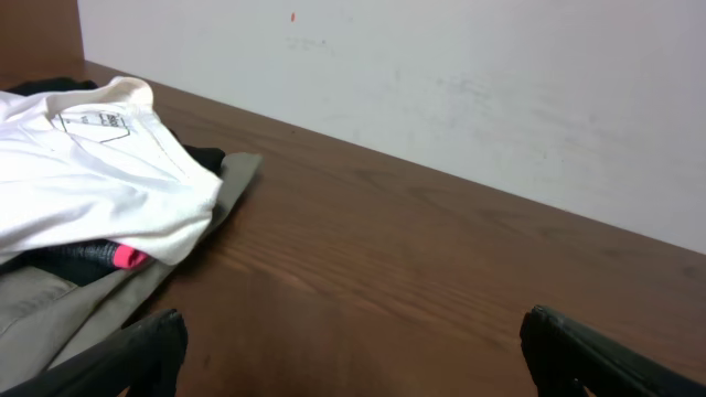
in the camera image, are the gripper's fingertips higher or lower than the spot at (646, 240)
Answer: In the camera image, the gripper's fingertips appear lower than the spot at (646, 240).
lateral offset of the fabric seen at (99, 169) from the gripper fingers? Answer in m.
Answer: It's 0.174 meters left.
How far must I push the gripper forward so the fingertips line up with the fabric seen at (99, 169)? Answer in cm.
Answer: About 15.5 centimeters.
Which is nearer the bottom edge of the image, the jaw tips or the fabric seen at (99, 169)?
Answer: The jaw tips are nearer the bottom of the image than the fabric seen at (99, 169).
